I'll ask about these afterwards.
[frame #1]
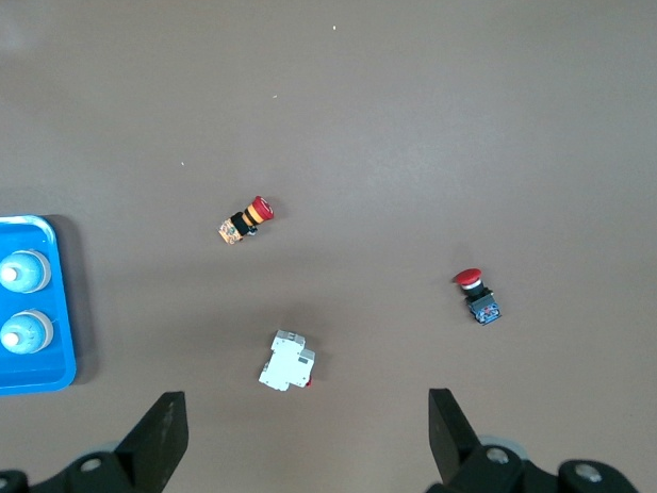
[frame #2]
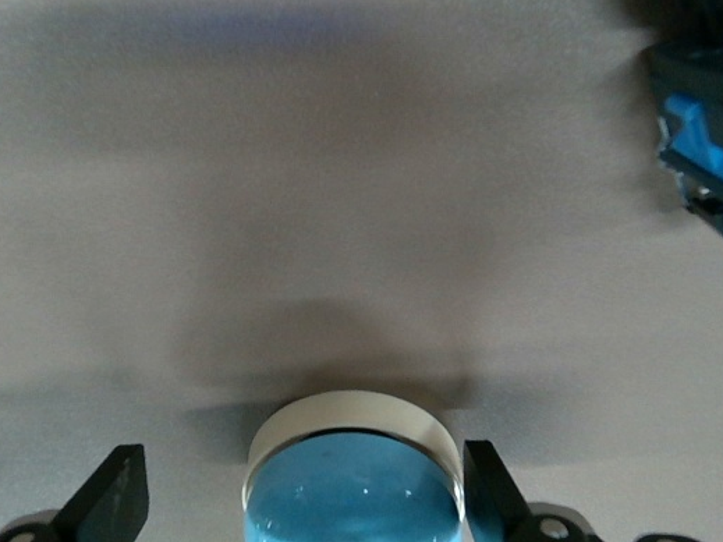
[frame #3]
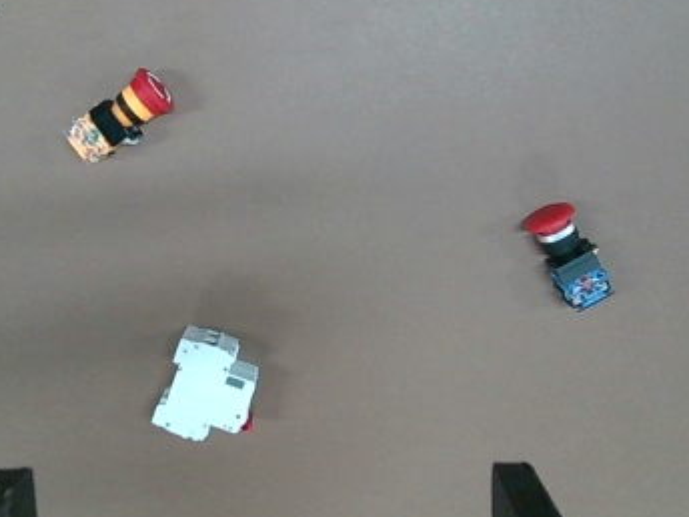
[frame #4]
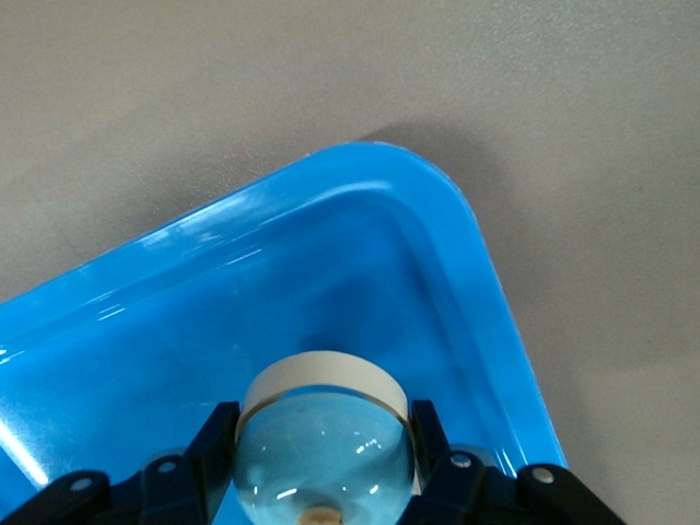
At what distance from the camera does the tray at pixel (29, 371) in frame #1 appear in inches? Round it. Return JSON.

{"value_in": 25}

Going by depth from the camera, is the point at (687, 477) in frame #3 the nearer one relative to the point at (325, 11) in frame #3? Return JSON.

{"value": false}

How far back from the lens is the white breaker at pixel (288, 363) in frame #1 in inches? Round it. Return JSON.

{"value_in": 24}

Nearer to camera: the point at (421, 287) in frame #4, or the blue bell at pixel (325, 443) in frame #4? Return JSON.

{"value": "blue bell at pixel (325, 443) in frame #4"}

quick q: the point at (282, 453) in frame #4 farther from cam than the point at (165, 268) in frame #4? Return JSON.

{"value": false}

